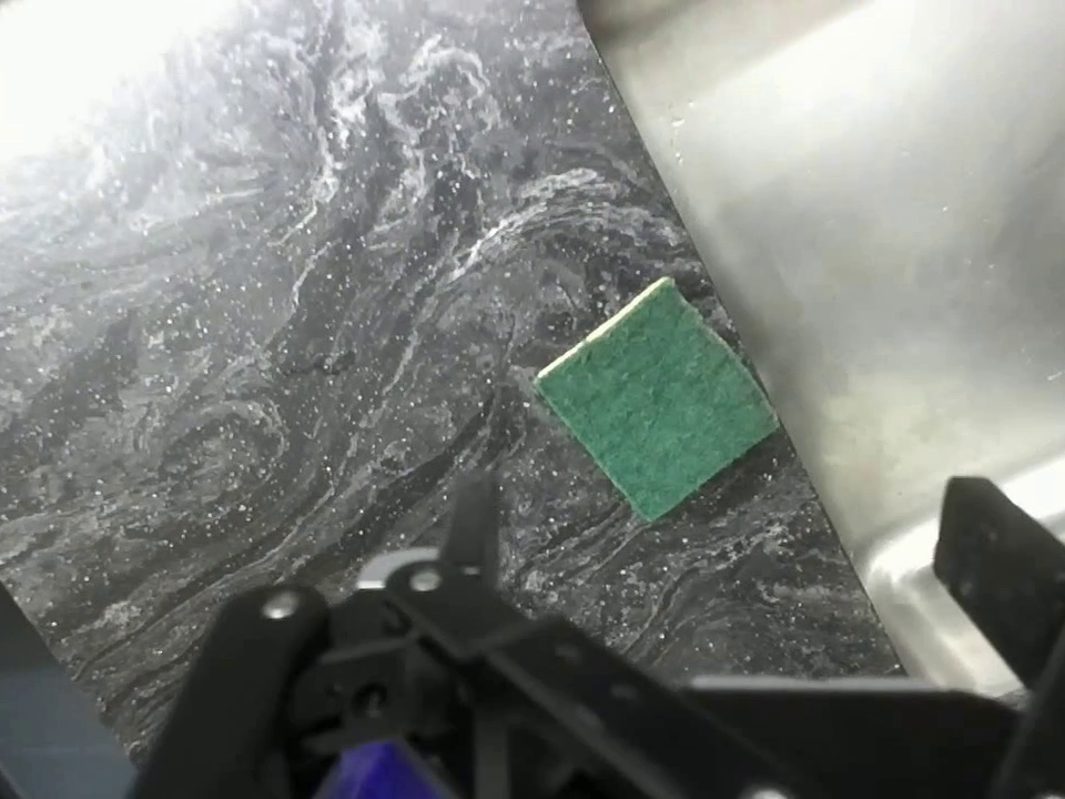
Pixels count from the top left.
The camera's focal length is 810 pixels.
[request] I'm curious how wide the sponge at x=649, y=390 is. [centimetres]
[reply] The sponge at x=649, y=390: about 7.2 centimetres.
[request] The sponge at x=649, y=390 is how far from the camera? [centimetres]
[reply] Depth: 33.9 centimetres.
